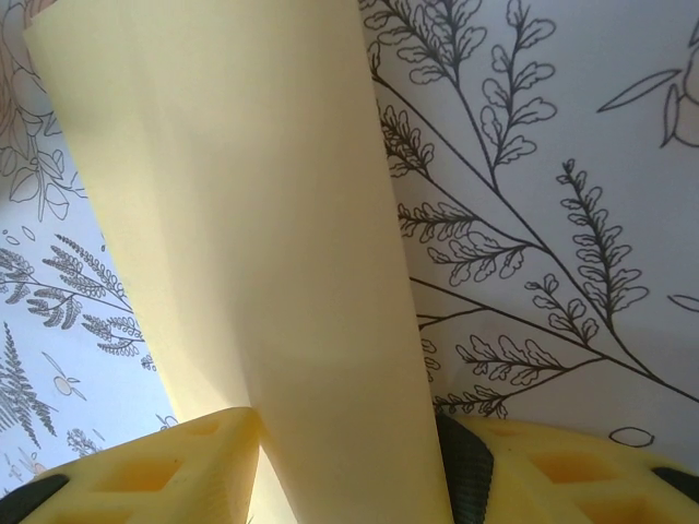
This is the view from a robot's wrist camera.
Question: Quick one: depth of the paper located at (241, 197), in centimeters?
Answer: 7.9 centimeters.

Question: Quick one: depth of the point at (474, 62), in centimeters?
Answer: 6.3 centimeters.

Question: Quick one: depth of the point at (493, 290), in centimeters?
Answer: 7.4 centimeters.

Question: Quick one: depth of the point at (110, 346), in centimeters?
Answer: 12.9 centimeters.

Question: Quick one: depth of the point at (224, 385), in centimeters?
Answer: 10.2 centimeters.

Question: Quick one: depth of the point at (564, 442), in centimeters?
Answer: 7.1 centimeters.

